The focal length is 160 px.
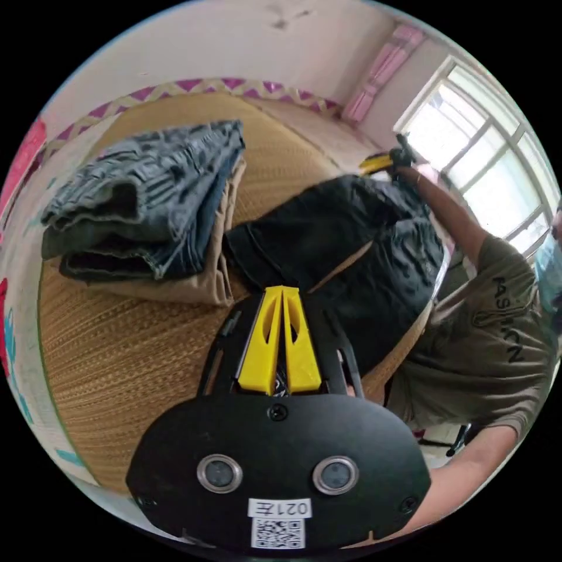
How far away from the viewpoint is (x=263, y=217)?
18.33 inches

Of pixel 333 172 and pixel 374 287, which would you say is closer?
pixel 374 287

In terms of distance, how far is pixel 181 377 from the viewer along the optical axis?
26.8 centimetres

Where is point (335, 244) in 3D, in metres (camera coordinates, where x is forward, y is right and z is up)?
(0.508, 0.164, 0.133)

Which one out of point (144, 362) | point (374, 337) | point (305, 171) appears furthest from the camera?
point (305, 171)

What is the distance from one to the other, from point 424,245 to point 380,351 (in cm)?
80.0

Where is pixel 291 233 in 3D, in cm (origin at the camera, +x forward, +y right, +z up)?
(46.5, 2.2, 15.2)

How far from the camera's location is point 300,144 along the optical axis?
76.8 centimetres

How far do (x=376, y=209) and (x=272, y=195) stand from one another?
0.527 m

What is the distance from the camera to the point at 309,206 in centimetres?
53.4

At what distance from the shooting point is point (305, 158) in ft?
2.291

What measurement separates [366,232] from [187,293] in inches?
24.70

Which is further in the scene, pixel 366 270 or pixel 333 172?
pixel 333 172

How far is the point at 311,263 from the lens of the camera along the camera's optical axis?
1.494 feet

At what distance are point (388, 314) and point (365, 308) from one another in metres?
0.100

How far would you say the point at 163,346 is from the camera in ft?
0.914

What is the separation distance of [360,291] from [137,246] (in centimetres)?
53.7

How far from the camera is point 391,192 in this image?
0.907 metres

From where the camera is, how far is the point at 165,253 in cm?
21.7

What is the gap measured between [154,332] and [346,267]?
0.542m

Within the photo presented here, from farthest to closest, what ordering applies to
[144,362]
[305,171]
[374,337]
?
1. [305,171]
2. [374,337]
3. [144,362]

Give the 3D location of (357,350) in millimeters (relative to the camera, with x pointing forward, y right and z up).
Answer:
(394, 195, -173)

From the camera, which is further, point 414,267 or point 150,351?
point 414,267
